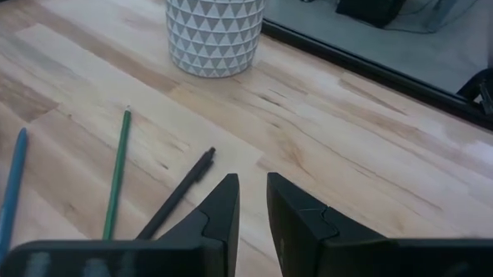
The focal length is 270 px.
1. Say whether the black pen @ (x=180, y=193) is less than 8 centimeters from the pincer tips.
no
